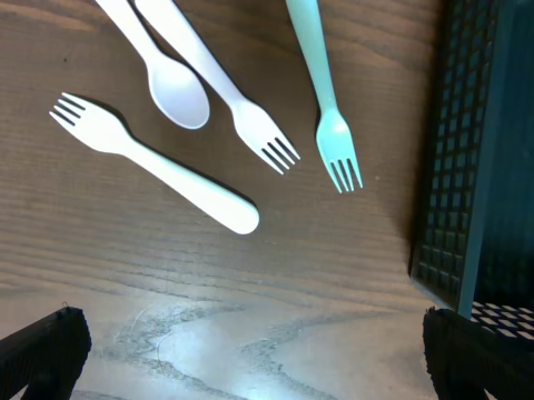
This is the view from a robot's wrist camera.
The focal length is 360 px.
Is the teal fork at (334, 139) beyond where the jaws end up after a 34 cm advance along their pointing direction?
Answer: no
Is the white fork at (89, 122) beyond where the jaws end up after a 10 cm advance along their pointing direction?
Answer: yes
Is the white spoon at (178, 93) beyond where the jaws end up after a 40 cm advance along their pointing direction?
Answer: no
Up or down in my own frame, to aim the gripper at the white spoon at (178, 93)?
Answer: up
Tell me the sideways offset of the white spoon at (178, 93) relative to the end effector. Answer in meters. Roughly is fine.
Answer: left: 0.05 m
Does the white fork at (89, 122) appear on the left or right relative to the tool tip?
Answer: left
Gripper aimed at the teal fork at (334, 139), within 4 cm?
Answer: no
